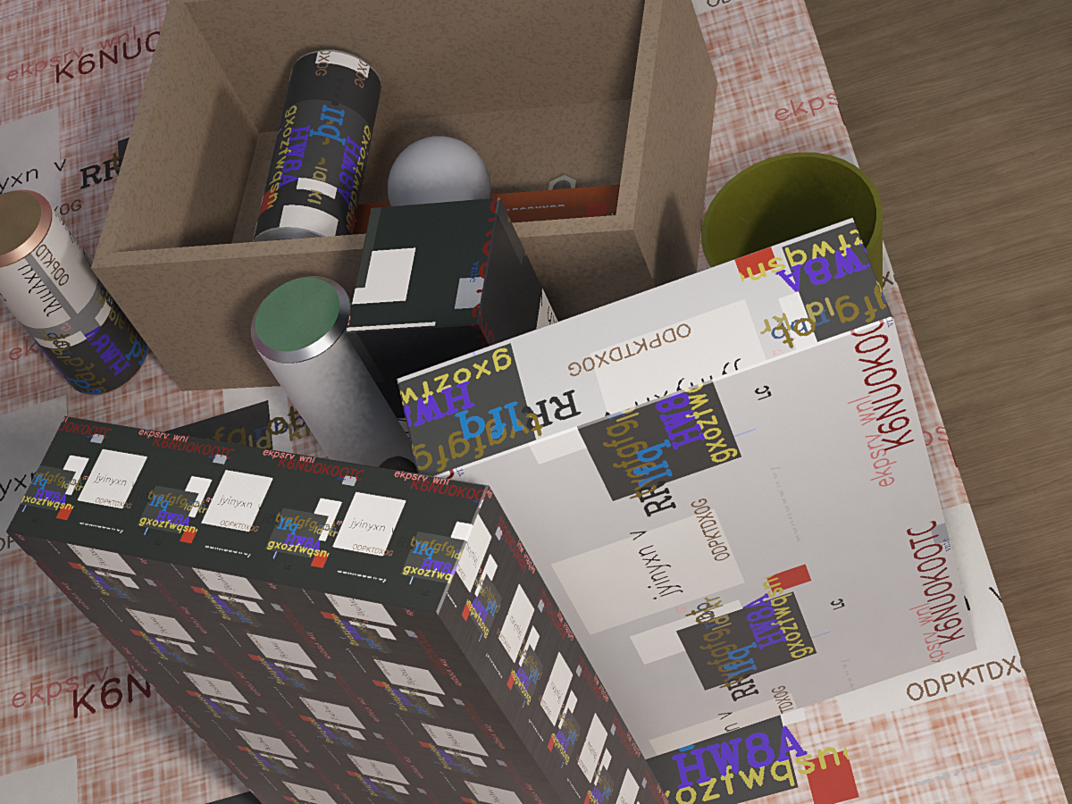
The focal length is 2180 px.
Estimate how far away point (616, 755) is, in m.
0.96
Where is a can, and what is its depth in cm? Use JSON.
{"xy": [326, 372], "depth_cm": 108.5}
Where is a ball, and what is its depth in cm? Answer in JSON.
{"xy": [438, 173], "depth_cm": 116.7}
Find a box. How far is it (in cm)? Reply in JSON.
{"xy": [716, 487], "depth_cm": 87.7}
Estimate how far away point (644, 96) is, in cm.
112.1
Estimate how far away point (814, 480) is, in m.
0.89
